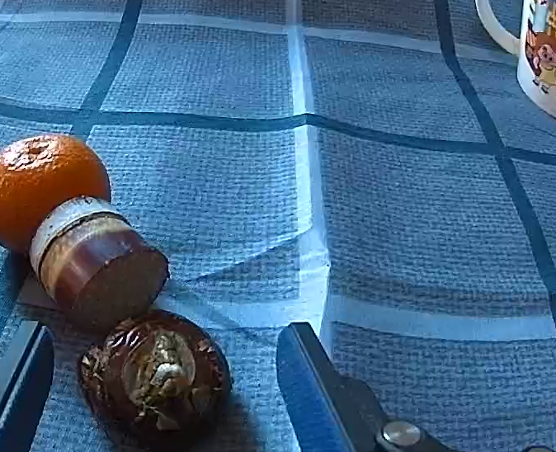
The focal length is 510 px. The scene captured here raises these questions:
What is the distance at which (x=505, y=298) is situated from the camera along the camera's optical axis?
0.176 m

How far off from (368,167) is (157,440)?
0.465ft

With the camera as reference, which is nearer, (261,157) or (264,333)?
(264,333)

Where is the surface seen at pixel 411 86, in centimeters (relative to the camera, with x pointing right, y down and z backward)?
(7.8, -7.7, -27.3)

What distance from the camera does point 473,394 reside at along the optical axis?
14.8cm

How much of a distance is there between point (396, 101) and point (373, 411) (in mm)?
200

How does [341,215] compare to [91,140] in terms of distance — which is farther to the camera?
[91,140]

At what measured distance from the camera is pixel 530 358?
0.522 ft

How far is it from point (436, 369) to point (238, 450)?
0.221ft

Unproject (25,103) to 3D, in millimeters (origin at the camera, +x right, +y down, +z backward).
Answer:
(-126, -62, -227)

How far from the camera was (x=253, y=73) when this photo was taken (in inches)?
10.36

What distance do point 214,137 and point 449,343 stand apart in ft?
0.430

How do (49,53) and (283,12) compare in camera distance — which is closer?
(49,53)

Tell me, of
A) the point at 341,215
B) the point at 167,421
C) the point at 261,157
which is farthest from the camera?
the point at 261,157

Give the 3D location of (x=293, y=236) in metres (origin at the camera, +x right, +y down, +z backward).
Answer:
(0.005, 0.004, -0.179)

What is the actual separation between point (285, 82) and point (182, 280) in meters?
0.134

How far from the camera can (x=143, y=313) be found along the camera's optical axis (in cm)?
13.5

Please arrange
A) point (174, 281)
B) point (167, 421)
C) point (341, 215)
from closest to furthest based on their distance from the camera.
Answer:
point (167, 421) → point (174, 281) → point (341, 215)

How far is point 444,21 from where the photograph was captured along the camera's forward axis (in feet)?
1.016

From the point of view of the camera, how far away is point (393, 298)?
168 millimetres

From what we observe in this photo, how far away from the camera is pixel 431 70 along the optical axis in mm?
291

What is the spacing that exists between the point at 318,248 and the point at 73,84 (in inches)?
6.37

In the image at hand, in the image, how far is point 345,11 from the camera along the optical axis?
0.307m
